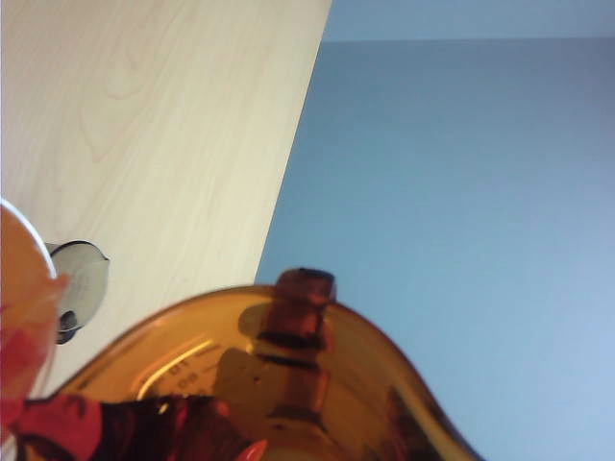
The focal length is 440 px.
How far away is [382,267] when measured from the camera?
1566 mm

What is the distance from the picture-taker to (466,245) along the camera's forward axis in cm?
149.0

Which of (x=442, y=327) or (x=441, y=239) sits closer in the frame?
(x=442, y=327)

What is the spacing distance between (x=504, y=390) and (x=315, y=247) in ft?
2.691

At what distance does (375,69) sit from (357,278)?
118.3 centimetres

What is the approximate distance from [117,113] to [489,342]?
1219mm

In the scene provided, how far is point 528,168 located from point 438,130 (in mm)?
411

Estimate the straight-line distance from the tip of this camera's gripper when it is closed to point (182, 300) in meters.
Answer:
0.436

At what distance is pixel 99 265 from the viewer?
0.964 ft

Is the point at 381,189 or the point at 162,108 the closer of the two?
the point at 162,108

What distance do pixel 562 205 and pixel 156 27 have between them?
1.412 m

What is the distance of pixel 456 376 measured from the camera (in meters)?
1.277

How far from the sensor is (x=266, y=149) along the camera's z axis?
2.265ft

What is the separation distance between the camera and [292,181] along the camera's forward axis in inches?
77.08

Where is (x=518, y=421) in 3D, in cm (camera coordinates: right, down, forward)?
(53.8, 50.4, 115.1)

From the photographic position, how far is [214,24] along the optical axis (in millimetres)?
508

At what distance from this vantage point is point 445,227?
1.560 m

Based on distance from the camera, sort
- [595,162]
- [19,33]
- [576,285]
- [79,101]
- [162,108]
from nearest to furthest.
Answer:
[19,33], [79,101], [162,108], [576,285], [595,162]

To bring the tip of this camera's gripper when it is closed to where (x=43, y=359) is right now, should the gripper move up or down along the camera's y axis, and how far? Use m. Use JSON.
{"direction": "down", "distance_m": 0.060}

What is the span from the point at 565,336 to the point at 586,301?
0.125 m

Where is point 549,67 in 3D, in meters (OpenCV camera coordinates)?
(0.952, -0.651, 1.770)

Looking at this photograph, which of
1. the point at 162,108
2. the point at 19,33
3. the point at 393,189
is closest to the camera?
the point at 19,33

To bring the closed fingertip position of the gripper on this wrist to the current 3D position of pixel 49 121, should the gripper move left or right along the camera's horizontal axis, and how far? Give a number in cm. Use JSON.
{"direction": "left", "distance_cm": 17.9}

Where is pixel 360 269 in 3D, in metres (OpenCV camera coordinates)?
(0.175, 0.147, 1.592)

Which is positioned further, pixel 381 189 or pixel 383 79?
pixel 383 79

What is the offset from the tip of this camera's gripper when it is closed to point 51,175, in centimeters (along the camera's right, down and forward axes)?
(-18.1, -7.6, 22.4)

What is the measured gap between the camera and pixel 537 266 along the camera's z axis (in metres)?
1.355
